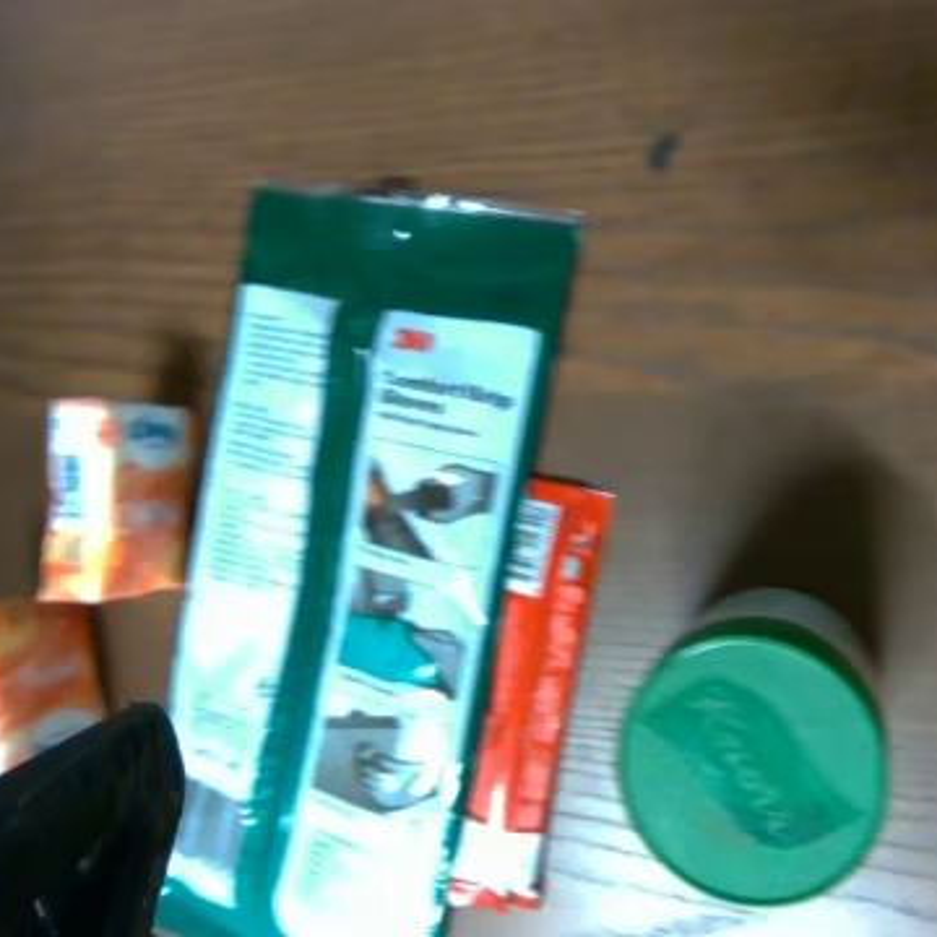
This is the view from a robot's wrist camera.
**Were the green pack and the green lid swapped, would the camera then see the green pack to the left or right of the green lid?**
Right

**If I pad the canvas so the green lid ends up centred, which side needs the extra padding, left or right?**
Right

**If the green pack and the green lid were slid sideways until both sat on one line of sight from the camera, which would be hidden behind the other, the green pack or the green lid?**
The green pack

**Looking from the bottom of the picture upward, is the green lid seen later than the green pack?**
No

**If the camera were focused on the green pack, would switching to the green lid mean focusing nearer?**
Yes

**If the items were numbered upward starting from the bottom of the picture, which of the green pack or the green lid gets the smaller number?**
The green lid

